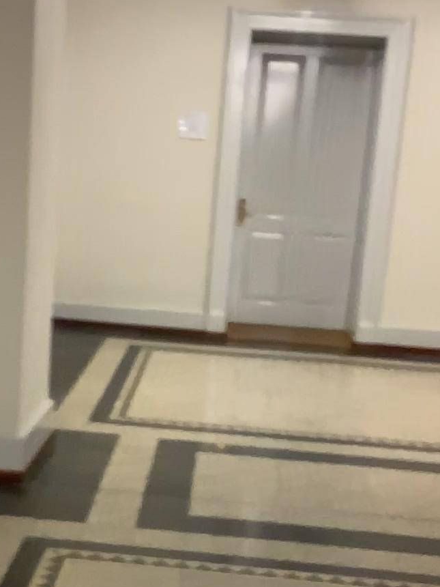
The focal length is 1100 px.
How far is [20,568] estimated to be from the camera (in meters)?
3.71

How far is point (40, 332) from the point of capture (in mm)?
4882

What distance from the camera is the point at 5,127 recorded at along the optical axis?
4.47 meters

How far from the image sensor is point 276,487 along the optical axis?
4.85 metres
